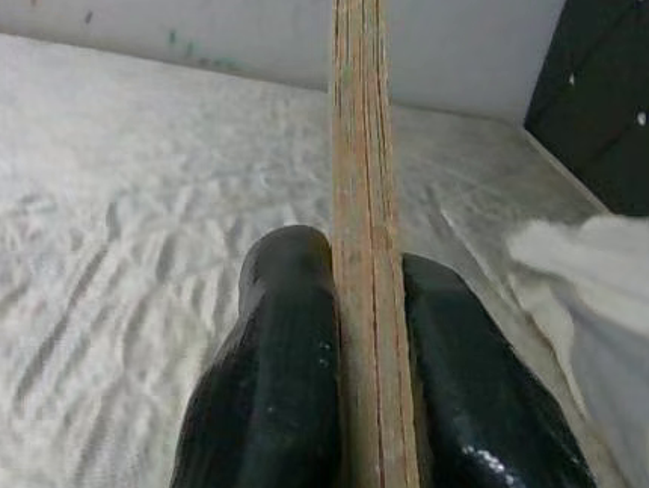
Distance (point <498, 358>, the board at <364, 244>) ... 2.3 cm
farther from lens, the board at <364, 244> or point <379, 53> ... point <379, 53>
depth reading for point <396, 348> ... 7.1 cm
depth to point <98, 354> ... 54.2 cm
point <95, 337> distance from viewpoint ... 55.8 cm
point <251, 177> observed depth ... 91.9 cm
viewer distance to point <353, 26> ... 10.9 cm
